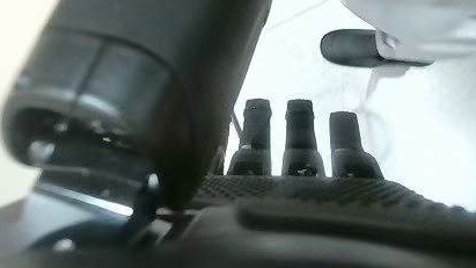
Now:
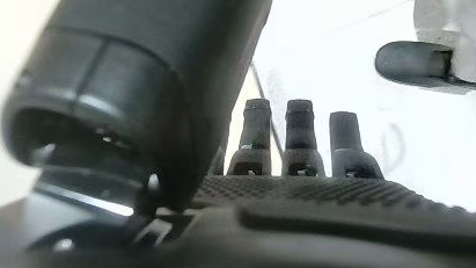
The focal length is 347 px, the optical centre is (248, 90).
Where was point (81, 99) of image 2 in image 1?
on the gripper
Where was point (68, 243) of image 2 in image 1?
on the gripper
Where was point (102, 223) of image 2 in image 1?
on the gripper
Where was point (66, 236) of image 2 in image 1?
on the gripper
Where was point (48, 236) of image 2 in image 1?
on the gripper
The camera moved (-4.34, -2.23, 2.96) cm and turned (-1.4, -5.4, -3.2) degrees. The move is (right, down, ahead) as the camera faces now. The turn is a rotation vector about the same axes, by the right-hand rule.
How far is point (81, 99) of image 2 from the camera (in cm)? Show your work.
Match in image 1: it moves with the camera, so can't triangulate
Estimated depth: about 4.8 cm
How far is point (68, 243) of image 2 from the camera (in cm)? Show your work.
Match in image 1: it moves with the camera, so can't triangulate
Estimated depth: about 5.7 cm
